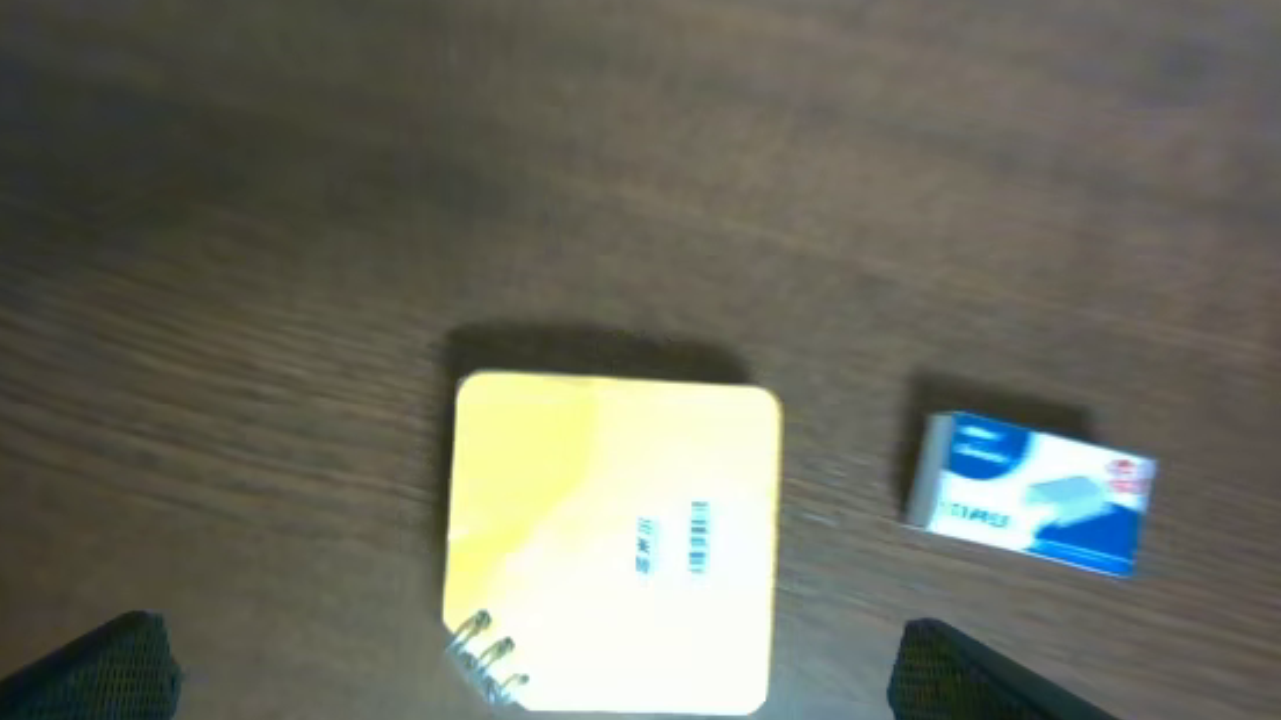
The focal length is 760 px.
Can the hand, opened 7cm, get around the box at pixel (1024, 491)?
(a) Yes
(b) No
Answer: (a)
What's the biggest dimension of the box at pixel (1024, 491)?
(a) 5.6cm
(b) 3.6cm
Answer: (a)
How far does the camera sit from the box at pixel (1024, 491)?
(a) 79.2cm
(b) 18.8cm
(c) 38.6cm
Answer: (b)
